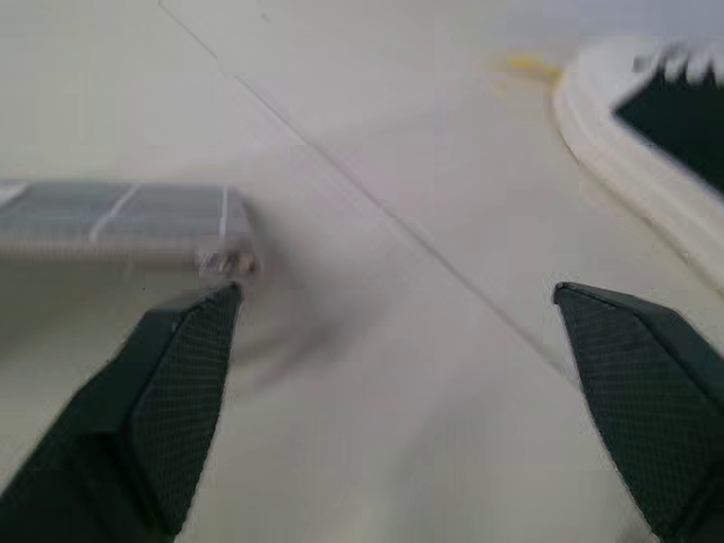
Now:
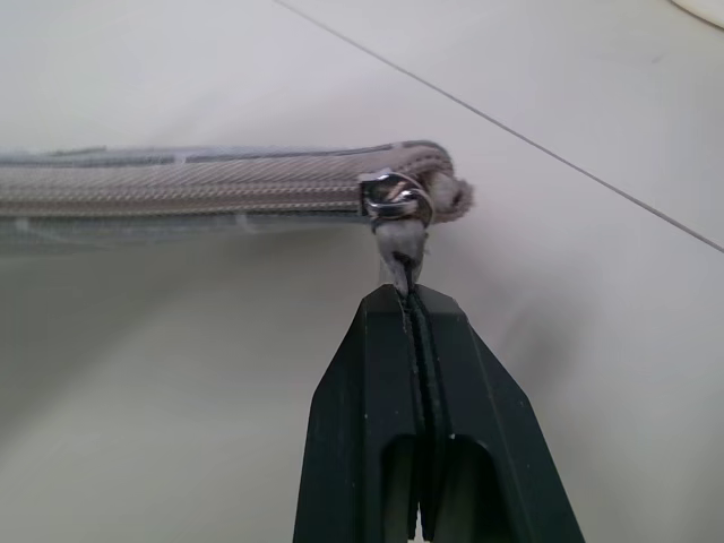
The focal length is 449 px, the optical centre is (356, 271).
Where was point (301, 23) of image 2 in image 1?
[292, 126]
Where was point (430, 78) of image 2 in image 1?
[393, 202]
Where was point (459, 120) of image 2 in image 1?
[411, 246]
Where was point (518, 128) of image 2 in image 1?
[458, 263]
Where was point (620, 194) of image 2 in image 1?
[530, 337]
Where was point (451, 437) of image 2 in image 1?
on the gripper
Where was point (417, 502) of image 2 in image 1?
on the gripper
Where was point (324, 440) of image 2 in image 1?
on the gripper
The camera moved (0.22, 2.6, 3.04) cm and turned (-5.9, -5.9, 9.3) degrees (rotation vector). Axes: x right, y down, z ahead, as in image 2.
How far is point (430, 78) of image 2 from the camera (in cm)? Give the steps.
Same point in image 1: (393, 202)
Lens distortion: small
With the camera's turn undone = (393, 202) rotated by (5.9, 5.9, -9.3) degrees = (425, 144)
Parallax in y = 144 - 78 = 66 px
Pixels from centre = 144 - 271 = -127 px
Depth = (focal length · move down - pixels from centre · move ahead) / parallax = (449 · 2.6 - (-127) · 3.04) / 66 = (1167.4 - (-386.08)) / 66 = 1553.48 / 66 = 23.5 cm
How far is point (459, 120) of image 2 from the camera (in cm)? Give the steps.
Same point in image 1: (411, 246)
Lens distortion: small
With the camera's turn undone = (411, 246) rotated by (5.9, 5.9, -9.3) degrees = (451, 186)
Parallax in y = 186 - 120 = 66 px
Pixels from centre = 186 - 271 = -85 px
Depth = (focal length · move down - pixels from centre · move ahead) / parallax = (449 · 2.6 - (-85) · 3.04) / 66 = (1167.4 - (-258.4)) / 66 = 1425.8 / 66 = 21.6 cm
